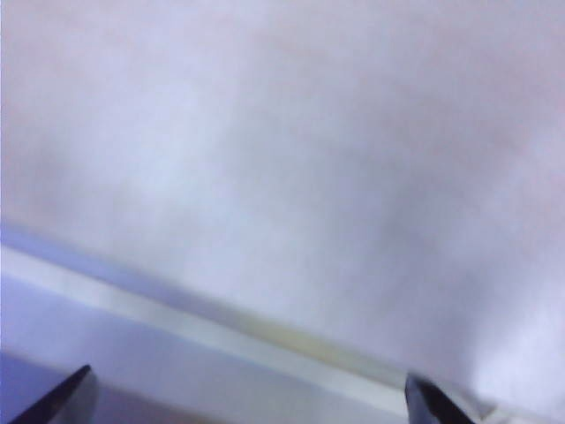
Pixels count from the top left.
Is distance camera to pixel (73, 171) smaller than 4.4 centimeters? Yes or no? No.
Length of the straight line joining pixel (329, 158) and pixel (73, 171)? 4.0 centimeters.
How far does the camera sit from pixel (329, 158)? 5.9 centimeters.
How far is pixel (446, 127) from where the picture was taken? 5.5 centimeters.
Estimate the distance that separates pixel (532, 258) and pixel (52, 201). 7.8 centimeters.
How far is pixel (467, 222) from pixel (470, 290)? 1.4 centimeters.
